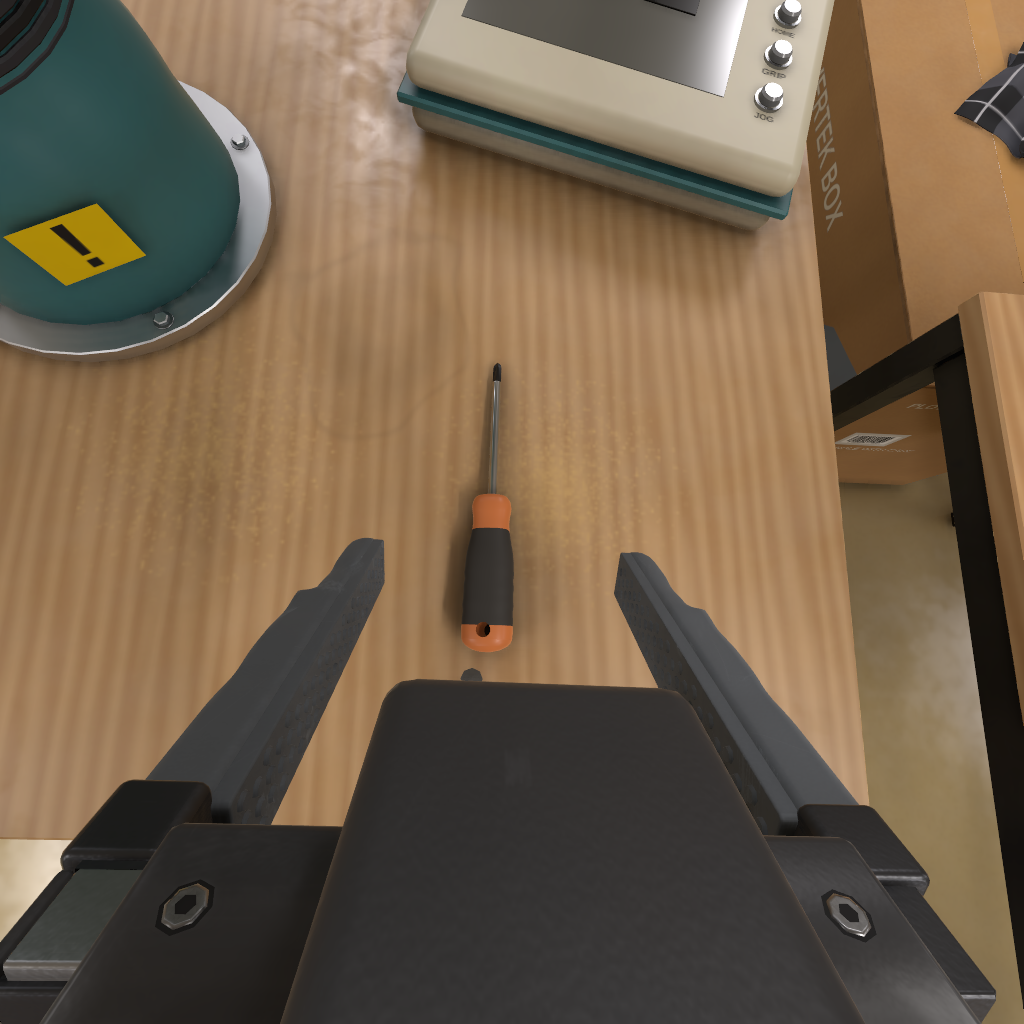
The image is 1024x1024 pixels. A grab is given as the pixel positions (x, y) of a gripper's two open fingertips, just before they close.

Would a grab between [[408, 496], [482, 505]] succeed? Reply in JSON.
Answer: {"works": false, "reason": "finger_hits_object"}

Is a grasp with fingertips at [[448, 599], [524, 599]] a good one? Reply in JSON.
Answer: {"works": true}

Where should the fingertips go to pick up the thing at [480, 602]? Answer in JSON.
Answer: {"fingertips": [[450, 569], [526, 571]]}

